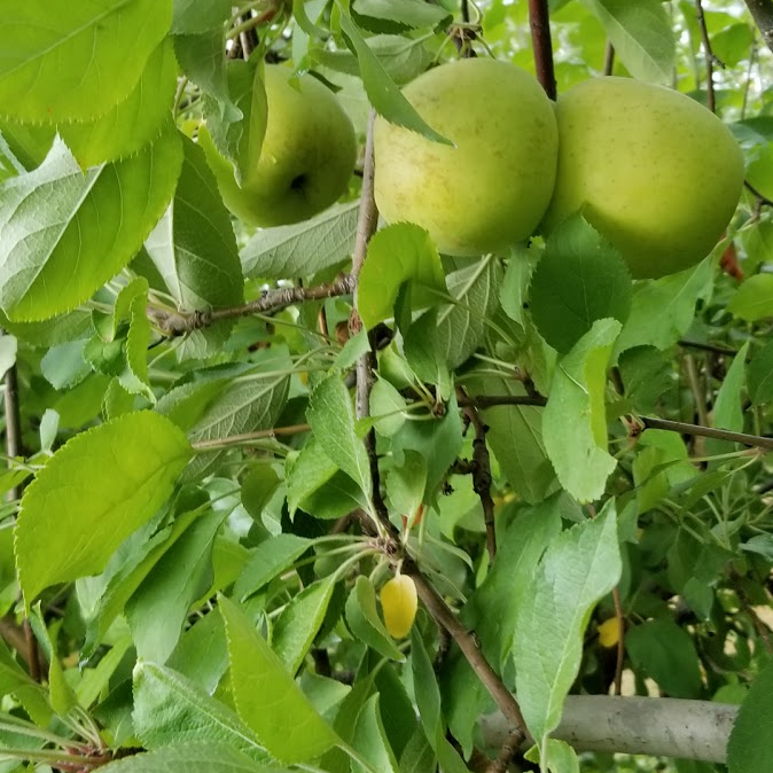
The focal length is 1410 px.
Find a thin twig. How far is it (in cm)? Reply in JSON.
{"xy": [248, 310], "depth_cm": 52.8}
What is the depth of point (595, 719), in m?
0.494
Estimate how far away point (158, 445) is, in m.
0.459
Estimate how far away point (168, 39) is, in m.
0.405
